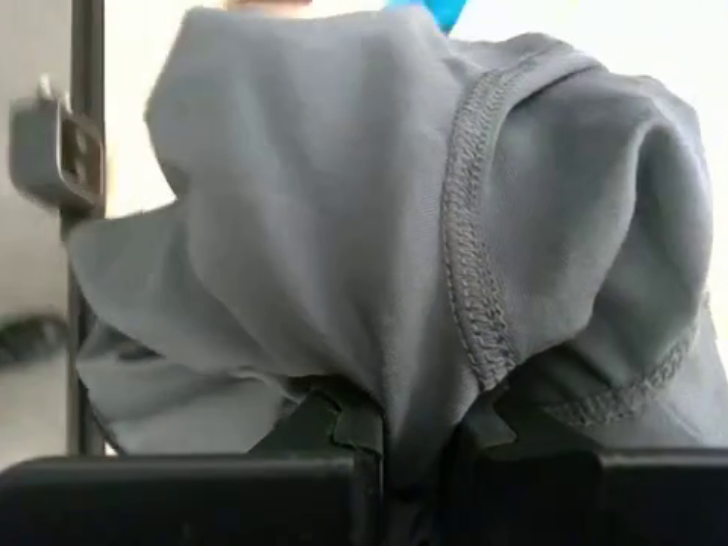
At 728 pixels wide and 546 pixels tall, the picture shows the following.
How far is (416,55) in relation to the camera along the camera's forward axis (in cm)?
9.4

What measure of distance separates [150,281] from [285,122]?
47 mm

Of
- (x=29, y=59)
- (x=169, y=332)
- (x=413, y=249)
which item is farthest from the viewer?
(x=29, y=59)

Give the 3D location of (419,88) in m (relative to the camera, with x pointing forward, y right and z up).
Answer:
(0.090, 0.010, 0.034)

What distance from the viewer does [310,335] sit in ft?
0.294

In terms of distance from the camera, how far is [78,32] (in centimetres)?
31.6

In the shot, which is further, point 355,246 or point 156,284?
point 156,284

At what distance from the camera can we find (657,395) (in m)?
0.097

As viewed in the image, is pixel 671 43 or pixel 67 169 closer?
pixel 67 169

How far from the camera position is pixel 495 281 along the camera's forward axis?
0.283 feet

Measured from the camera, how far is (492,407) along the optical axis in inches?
2.77

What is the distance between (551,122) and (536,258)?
26 mm

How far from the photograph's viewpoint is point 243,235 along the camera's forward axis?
9.2 centimetres

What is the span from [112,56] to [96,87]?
0.079 feet

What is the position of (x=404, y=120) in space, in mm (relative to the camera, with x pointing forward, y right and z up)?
(88, 7, 27)

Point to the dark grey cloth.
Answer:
(410, 384)

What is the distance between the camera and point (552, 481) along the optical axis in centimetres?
4.5

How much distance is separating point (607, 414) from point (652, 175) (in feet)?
0.153
